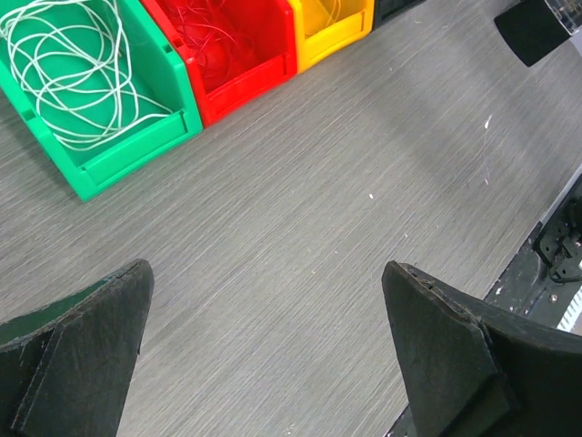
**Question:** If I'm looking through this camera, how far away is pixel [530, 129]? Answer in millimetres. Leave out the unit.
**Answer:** 585

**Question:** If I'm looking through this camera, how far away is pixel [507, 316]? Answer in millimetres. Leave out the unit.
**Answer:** 92

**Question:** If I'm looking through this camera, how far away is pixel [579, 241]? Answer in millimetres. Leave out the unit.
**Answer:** 559

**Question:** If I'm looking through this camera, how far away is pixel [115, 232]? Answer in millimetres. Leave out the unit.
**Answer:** 340

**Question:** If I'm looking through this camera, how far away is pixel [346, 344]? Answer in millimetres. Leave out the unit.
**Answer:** 405

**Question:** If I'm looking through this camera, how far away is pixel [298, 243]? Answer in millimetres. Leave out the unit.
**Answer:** 405

